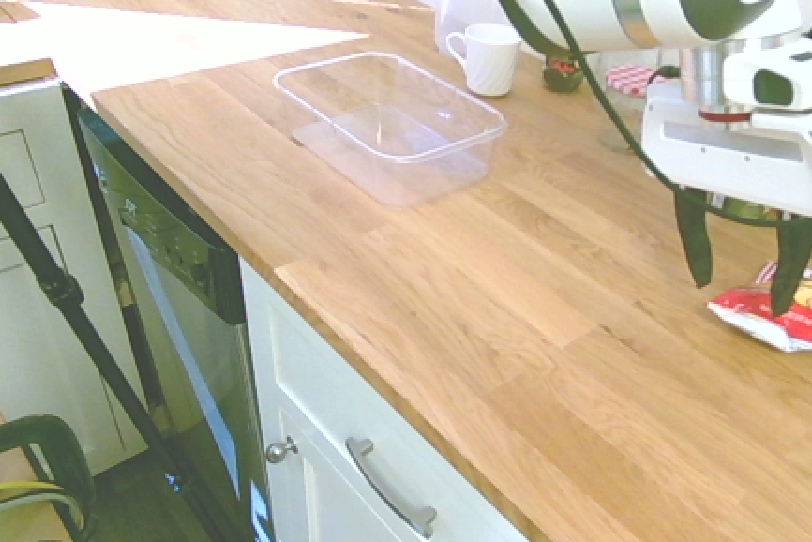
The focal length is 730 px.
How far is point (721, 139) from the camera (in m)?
0.568
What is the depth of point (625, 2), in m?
0.445
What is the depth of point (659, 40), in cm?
45.9
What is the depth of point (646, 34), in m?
0.457
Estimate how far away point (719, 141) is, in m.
0.570
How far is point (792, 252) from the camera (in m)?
0.549
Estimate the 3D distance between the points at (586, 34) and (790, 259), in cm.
23.2
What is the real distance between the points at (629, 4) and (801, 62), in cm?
13.5
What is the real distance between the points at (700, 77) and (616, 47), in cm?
7.8
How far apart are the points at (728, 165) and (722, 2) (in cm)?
16.9
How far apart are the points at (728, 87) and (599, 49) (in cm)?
9.6
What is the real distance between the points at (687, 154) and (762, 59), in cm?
11.8
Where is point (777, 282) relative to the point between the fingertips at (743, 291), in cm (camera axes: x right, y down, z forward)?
0.8, -0.9, -5.2
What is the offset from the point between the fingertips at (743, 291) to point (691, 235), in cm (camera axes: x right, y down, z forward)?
-4.0, -4.9, 1.8
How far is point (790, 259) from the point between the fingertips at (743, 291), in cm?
7.5
